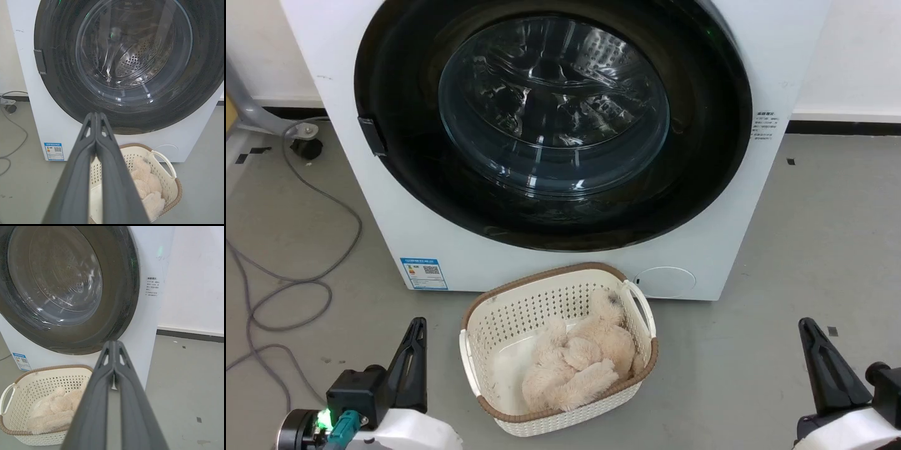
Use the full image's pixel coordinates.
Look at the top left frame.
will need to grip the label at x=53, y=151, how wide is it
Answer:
Around 71 mm
